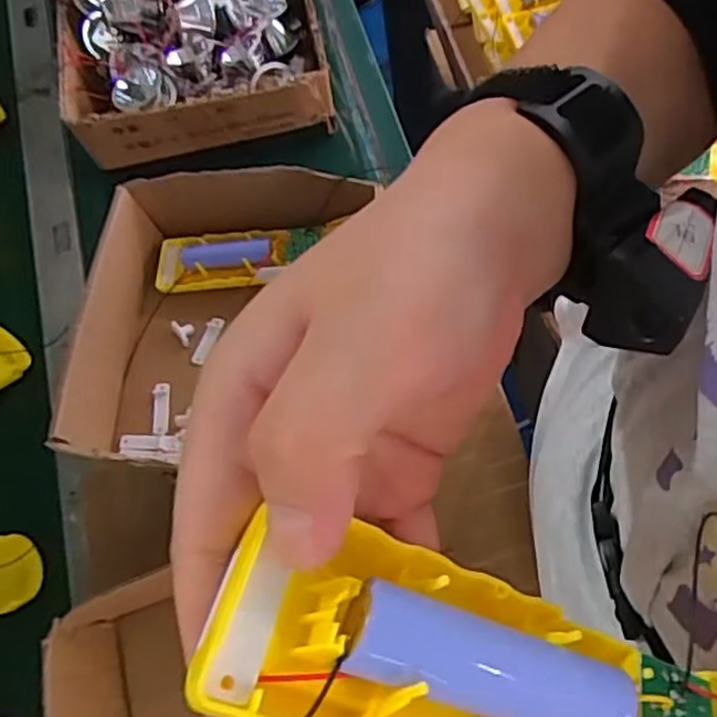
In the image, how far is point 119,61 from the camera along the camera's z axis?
0.666 meters

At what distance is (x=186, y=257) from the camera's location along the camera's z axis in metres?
0.564

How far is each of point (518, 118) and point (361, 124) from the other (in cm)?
50.3

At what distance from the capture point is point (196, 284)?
0.568m

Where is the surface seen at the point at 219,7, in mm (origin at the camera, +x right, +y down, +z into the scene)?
(-114, -307, 654)

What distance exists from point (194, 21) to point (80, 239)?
0.707 feet

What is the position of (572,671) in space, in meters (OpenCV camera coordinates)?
(0.048, 0.068, 0.156)

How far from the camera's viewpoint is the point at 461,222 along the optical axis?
16.7 centimetres

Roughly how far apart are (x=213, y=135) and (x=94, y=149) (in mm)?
96

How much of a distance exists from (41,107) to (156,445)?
41.1cm

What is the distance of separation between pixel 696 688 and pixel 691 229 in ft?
0.448

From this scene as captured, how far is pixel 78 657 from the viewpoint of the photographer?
0.498 meters

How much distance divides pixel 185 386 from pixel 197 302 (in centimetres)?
6.6

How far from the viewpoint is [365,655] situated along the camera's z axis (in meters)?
0.142

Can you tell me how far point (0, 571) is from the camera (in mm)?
569

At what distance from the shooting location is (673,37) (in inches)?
9.78

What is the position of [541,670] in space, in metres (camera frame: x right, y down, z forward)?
(0.040, 0.066, 0.153)

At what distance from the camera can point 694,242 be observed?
0.218 m
